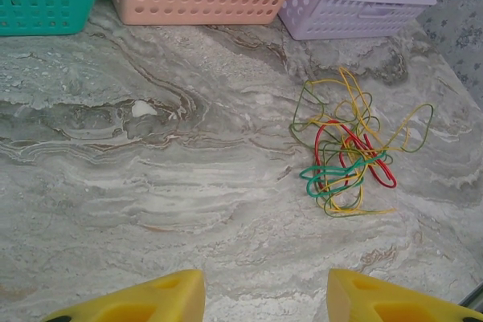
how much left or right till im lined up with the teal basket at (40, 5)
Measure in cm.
17.2 to the left

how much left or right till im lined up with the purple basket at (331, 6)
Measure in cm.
8.0 to the right

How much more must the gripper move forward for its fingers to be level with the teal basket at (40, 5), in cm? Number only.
19.8

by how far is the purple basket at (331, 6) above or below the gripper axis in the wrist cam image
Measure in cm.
8.5 up

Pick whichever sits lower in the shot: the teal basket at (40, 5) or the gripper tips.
the gripper tips

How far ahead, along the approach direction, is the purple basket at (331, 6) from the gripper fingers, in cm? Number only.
35.9

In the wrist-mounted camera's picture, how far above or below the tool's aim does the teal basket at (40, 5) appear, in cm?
8.1 up

